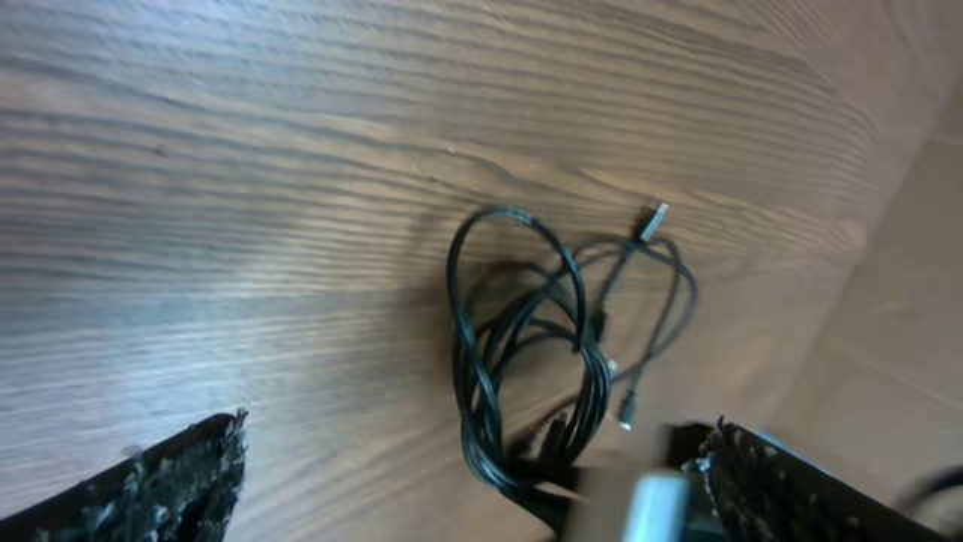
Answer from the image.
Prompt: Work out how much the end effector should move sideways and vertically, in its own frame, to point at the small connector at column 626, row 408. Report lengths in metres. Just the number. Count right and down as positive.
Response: [0.138, 0.252]

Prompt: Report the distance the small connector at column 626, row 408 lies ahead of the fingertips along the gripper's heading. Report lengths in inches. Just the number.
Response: 11.5

